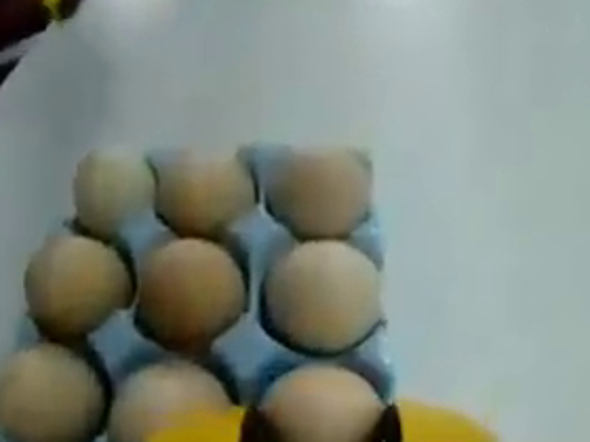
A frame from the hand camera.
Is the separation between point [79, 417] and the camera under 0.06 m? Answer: No.
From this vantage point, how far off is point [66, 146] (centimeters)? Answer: Approx. 25.2 cm.
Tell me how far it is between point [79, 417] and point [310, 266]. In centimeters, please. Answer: Approx. 9.3 cm.
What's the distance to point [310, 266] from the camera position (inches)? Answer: Approx. 5.6 in.
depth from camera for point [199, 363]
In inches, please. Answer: Approx. 5.4 in.
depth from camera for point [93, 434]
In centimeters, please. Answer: Approx. 12.5 cm.
